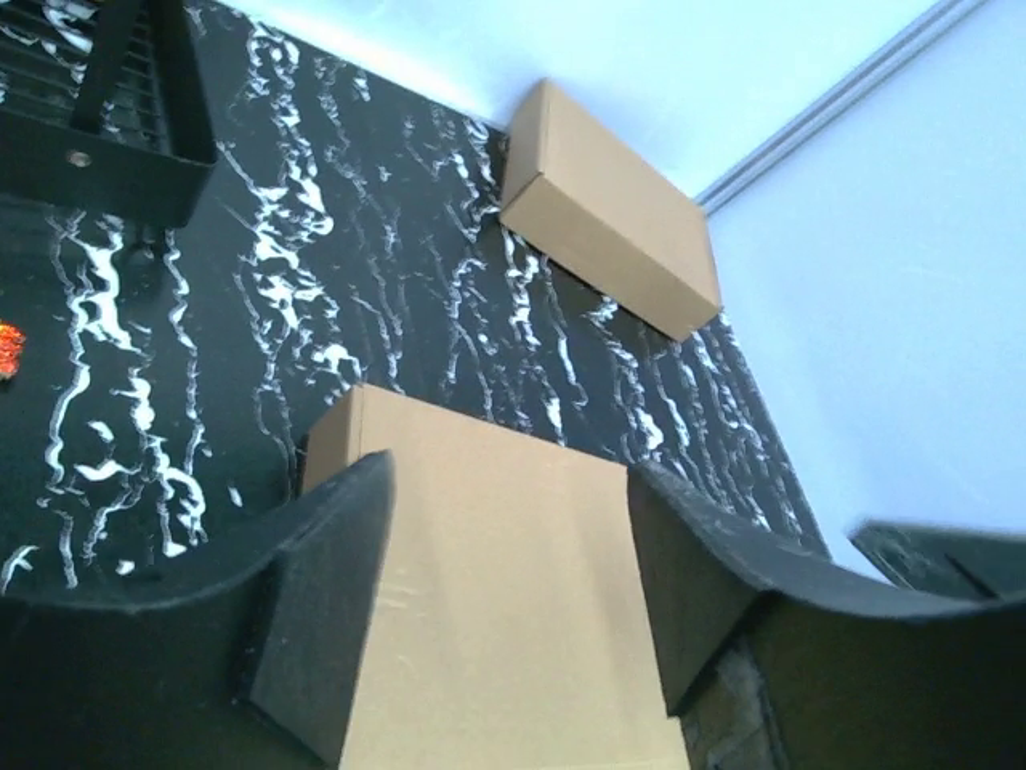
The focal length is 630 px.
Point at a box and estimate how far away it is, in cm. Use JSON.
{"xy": [582, 199], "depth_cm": 58.5}
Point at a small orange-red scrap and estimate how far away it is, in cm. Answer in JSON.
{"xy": [12, 340], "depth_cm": 28.7}
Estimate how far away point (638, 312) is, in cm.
67.3
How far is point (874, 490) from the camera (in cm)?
73.2
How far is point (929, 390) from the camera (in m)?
0.700
